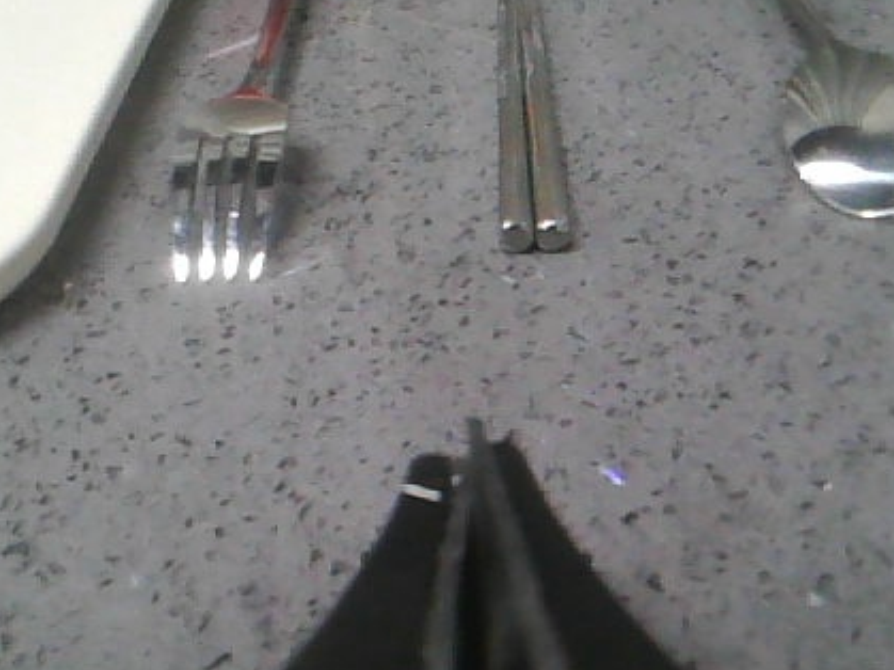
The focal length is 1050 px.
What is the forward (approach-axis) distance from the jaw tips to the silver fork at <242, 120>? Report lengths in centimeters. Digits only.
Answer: 13.1
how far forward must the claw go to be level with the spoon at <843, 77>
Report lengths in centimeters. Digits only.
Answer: 15.1
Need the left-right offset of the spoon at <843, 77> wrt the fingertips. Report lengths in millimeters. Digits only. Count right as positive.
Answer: +89
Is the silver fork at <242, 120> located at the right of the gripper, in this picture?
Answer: No.
